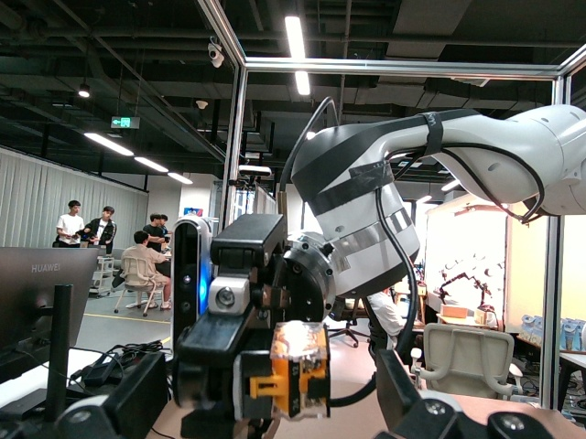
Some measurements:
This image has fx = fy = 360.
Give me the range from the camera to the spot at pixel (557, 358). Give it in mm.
1234 millimetres from the camera.
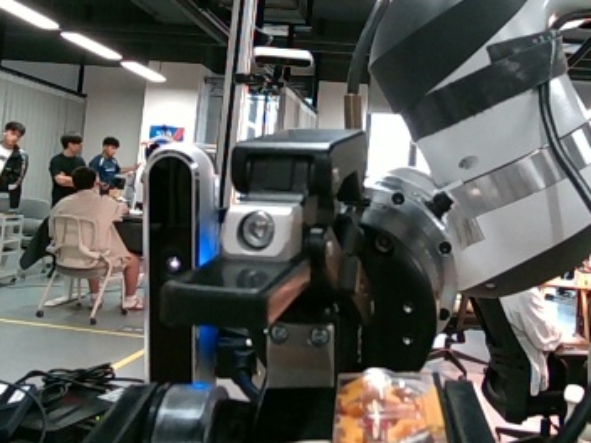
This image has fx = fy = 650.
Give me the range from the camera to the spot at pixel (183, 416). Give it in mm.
141 millimetres from the camera.
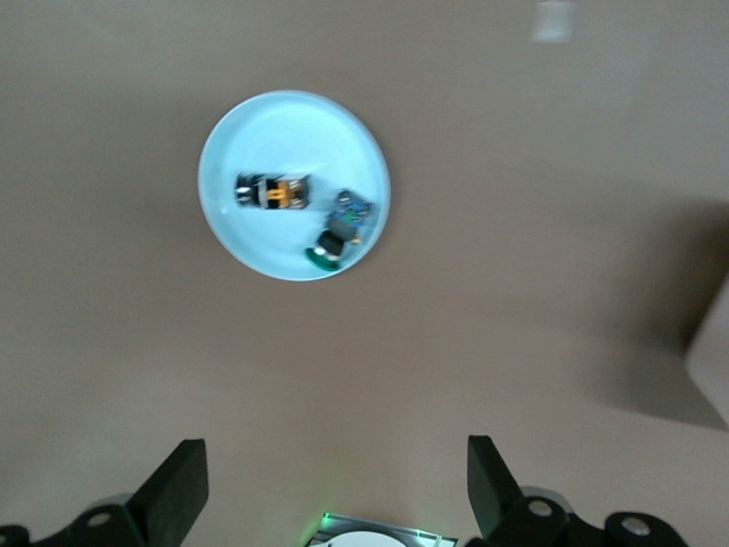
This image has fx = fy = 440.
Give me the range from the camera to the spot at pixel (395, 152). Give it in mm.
422 millimetres from the camera.
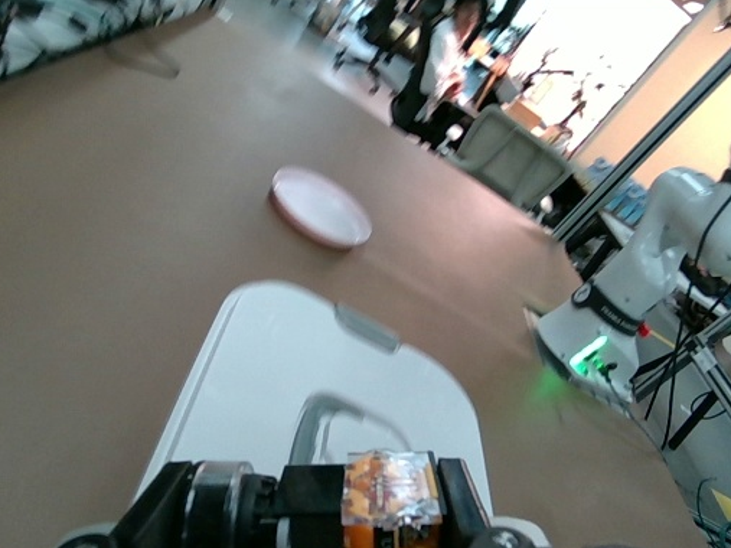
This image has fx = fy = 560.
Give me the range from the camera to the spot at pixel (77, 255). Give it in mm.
575 millimetres from the camera.
